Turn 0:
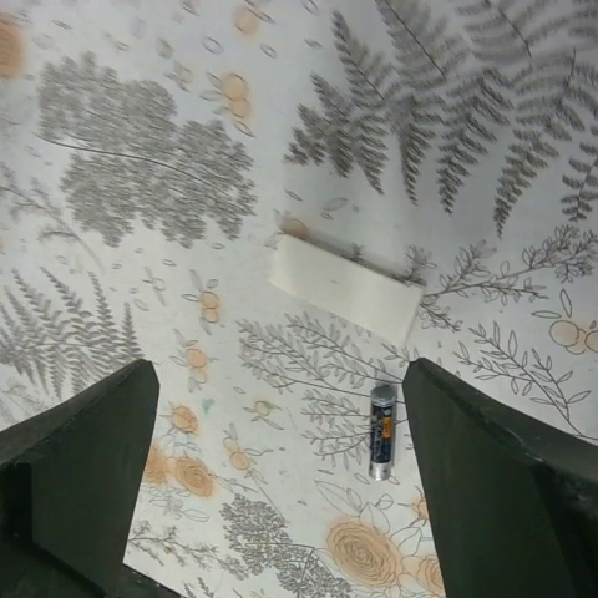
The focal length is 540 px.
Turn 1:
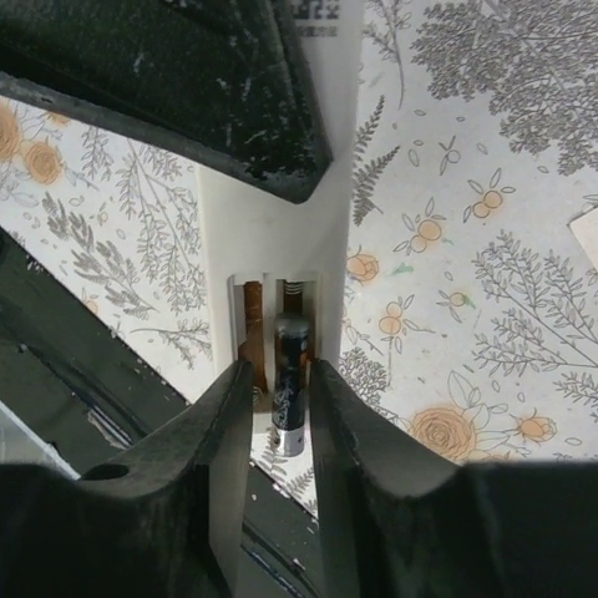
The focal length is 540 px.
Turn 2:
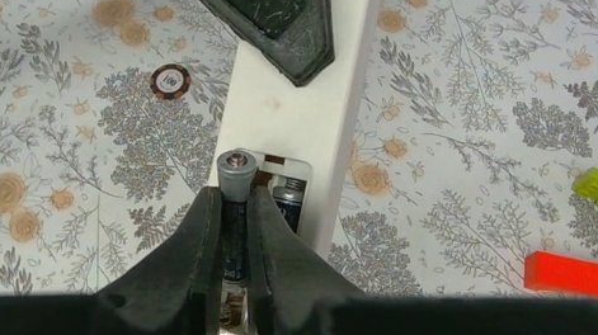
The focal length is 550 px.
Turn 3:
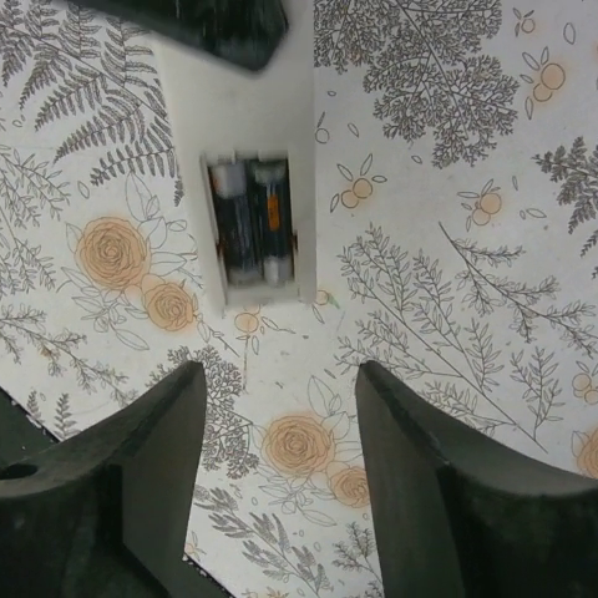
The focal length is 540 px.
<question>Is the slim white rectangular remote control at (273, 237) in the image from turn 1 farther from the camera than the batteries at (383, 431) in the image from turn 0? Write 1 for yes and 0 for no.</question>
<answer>0</answer>
